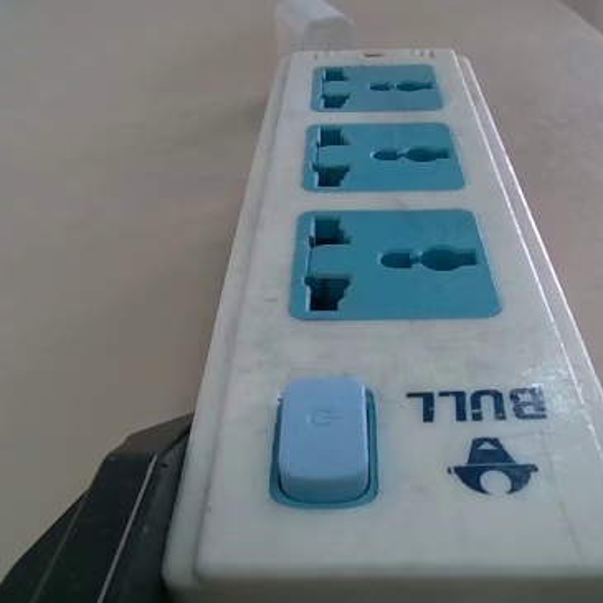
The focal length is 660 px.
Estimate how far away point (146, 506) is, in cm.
7.1
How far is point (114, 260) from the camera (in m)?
0.185
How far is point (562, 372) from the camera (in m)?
0.089
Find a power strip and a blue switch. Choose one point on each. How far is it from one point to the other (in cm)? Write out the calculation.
Power strip: at (413, 514), depth ≈ 7.4 cm
Blue switch: at (324, 432), depth ≈ 7.9 cm
Gap across the image ≈ 1.4 cm
Depth gap = 7.9 − 7.4 = 0.5 cm
Straight-line distance = √(gap across the image² + depth gap²) = √(1.4² + 0.5²) = 1.5 cm
